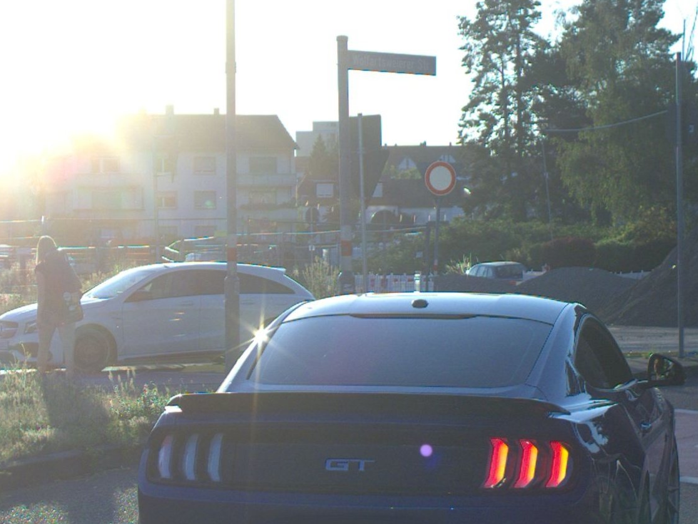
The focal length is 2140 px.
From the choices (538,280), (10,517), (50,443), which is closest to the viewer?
(10,517)

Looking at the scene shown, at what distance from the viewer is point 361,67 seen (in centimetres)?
2113

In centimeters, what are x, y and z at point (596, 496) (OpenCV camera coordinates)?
(84, 78, 727)

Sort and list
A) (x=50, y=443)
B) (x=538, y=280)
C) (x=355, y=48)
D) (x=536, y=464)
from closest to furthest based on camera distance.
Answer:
1. (x=536, y=464)
2. (x=50, y=443)
3. (x=355, y=48)
4. (x=538, y=280)

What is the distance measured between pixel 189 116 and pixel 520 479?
86.6 feet

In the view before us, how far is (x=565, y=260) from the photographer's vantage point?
73.5 metres

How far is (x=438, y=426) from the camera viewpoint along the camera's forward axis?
292 inches

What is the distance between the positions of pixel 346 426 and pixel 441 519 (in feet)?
1.77

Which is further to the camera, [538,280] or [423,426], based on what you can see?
[538,280]

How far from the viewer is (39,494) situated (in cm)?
1380

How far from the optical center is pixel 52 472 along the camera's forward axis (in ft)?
47.1

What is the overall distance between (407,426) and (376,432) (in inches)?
5.3

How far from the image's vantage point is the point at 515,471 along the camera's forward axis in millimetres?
7014

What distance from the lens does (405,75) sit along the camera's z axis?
21.4 m

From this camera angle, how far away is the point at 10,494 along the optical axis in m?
13.4

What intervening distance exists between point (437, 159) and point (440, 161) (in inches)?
5.0

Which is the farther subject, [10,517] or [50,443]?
[50,443]

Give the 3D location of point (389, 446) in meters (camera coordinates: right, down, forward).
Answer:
(0.13, 0.60, 7.05)

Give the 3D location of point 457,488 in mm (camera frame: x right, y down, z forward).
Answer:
(359, 743, 7124)

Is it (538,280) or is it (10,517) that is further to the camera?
(538,280)

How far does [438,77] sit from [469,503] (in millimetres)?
14691

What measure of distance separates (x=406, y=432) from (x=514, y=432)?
1.25 ft

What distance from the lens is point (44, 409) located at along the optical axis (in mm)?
18720
